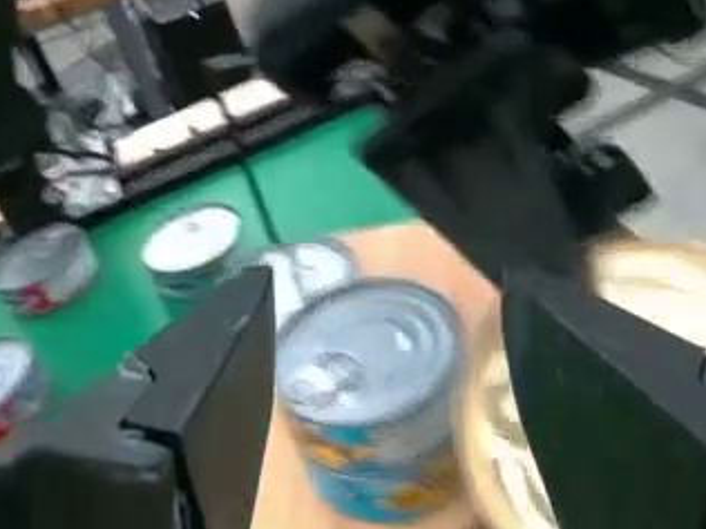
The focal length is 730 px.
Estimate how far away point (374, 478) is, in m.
0.295
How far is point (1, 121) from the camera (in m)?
0.622
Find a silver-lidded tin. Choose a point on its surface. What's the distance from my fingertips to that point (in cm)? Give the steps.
Where the fingertips would meet: at (380, 303), depth ≈ 10.9 cm
Silver-lidded tin: at (41, 271), depth ≈ 61.9 cm
Ahead = object depth − fingertip depth = 61.9 − 10.9 = 51.0 cm
Right of the fingertips ≈ -23.9 cm
Down from the fingertips ≈ 6.0 cm
Total distance = √(ahead² + right² + down²) = √(51.0² + (-23.9)² + 6.0²) = 56.6 cm
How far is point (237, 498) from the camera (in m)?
0.086
